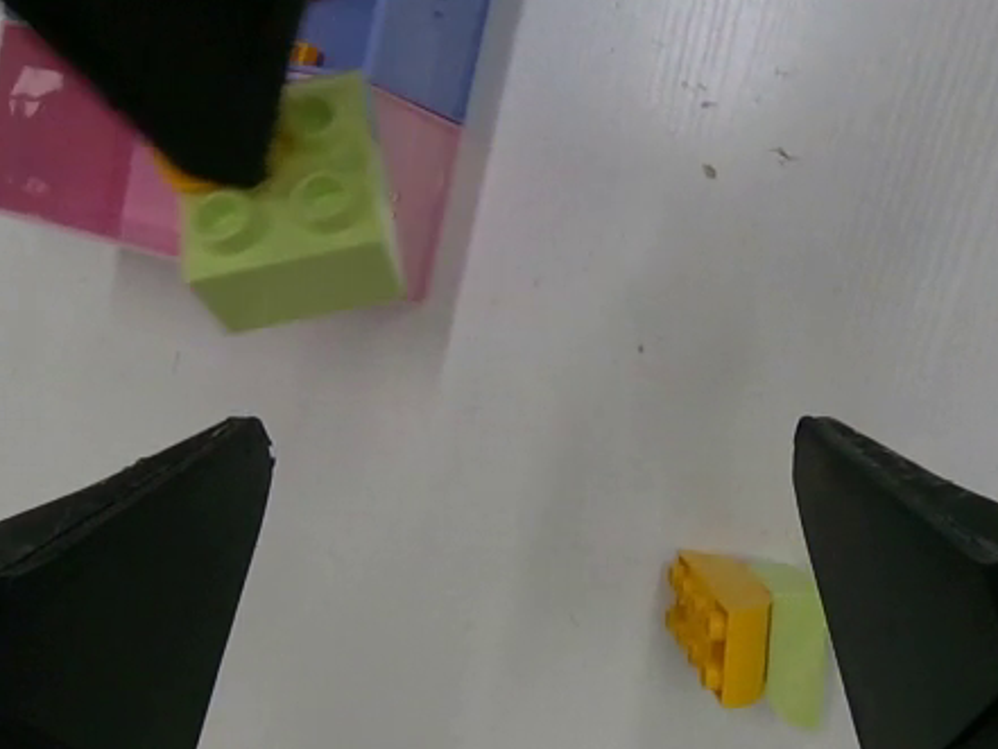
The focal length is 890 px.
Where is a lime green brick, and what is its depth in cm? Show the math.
Position in the image: (297, 247)
Edge pixels: (181, 222), (386, 184)
Size in the image = √((386 − 181)² + (222 − 184)²) = 208 px
Actual size ≈ 3.2 cm
Distance = focal length × actual size ÷ size in the image = 890 × 3.2 ÷ 208 = 13.7 cm
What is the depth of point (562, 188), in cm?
34.4
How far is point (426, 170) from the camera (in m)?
0.34
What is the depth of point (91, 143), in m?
0.38
